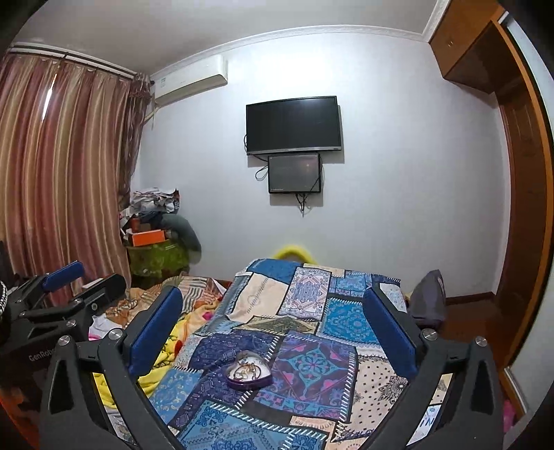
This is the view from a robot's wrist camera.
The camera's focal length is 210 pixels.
Q: is the box at (248, 373) more distant from the lens than the spot at (319, 164)
Write 1 for yes and 0 for no.
A: 0
Q: For the log: distance between the spot at (410, 152) and the box at (248, 373) in meters? Leave out the unit.
A: 1.7
Q: What depth would a depth sensor at the camera report for the spot at (173, 390) in meters? Leave out the unit.
A: 0.3
Q: Find the distance between the spot at (213, 259) and the camera. Measure in meters. Leave out the unit.
A: 1.9
Q: Distance of the spot at (143, 215) from the lens in meters? Leave out the unit.
A: 1.6
Q: In the actual world, the spot at (143, 215) is how far from the spot at (173, 390) in meters? Leave out the unit.
A: 1.6
